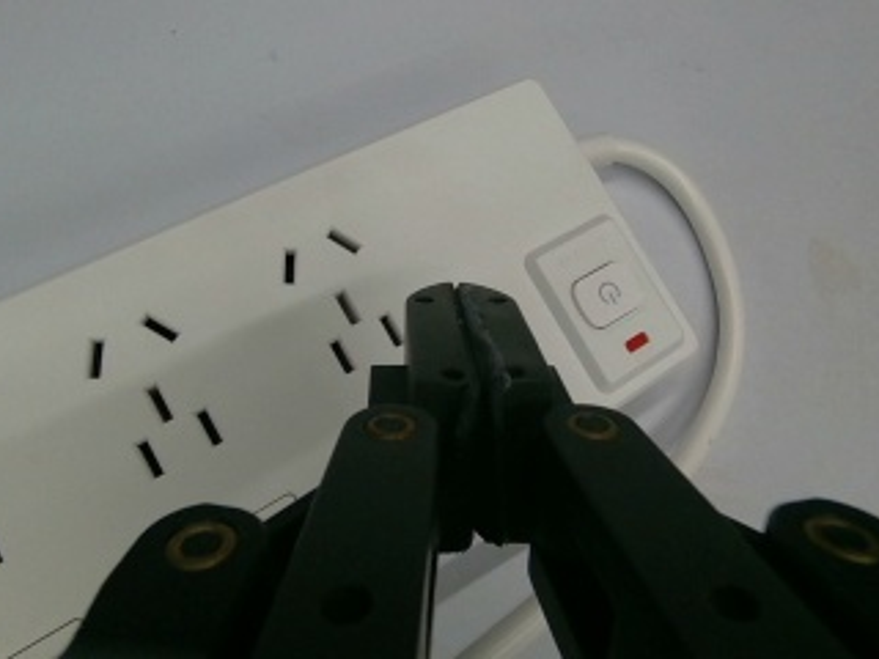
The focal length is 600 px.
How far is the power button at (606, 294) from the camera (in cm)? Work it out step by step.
True size ≈ 1.4 cm
Opposite edges: (594, 269), (619, 320)
Apparent size = sqrt((619 - 594)^2 + (320 - 269)^2) = 57 px
Distance = focal length * true size / apparent size = 600 * 1.4 / 57 = 14.7 cm
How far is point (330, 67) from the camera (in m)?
0.175
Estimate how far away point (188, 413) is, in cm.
12.3
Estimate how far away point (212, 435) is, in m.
0.123
